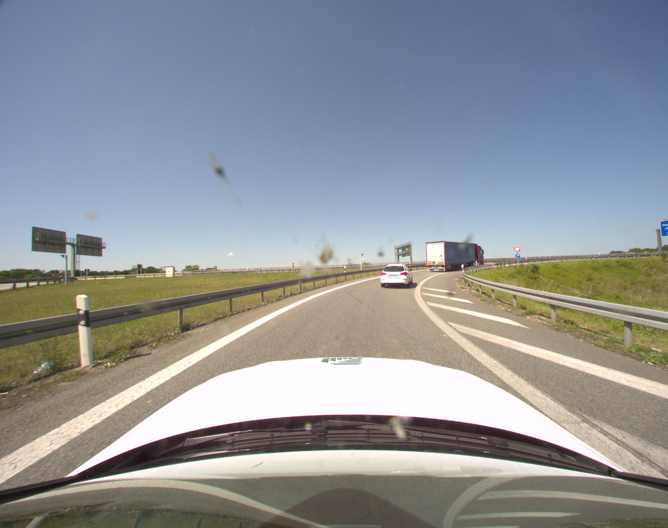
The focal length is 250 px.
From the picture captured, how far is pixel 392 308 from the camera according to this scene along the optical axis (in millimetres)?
8368

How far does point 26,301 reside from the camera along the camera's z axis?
10278 mm

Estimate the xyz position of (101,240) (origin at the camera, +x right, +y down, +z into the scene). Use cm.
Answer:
(-5446, -503, 5729)

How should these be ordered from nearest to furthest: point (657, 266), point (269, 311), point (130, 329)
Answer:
point (130, 329) → point (269, 311) → point (657, 266)

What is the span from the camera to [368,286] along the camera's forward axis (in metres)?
16.5

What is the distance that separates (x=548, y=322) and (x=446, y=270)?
1189 inches

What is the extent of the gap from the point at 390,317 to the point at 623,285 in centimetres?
5074

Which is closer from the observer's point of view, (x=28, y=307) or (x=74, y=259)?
(x=28, y=307)

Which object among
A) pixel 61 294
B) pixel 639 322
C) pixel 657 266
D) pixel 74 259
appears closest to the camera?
pixel 639 322

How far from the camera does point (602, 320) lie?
6.29 m

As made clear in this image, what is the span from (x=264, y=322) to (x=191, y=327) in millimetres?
1691

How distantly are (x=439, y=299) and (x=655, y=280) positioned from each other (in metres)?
54.7

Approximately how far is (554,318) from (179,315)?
10745mm

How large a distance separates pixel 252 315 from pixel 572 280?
46485mm

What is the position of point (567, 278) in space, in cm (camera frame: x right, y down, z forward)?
(3347, 224, 3661)

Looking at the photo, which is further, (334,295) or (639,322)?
(334,295)

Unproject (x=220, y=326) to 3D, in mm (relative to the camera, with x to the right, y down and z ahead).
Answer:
(-2889, 1542, 6130)

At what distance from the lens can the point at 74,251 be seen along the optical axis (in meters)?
50.0

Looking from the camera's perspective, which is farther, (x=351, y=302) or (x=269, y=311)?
(x=351, y=302)

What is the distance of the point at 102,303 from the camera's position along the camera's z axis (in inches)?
381

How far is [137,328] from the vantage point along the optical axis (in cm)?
614

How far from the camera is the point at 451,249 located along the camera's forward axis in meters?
34.0

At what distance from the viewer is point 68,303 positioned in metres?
9.65
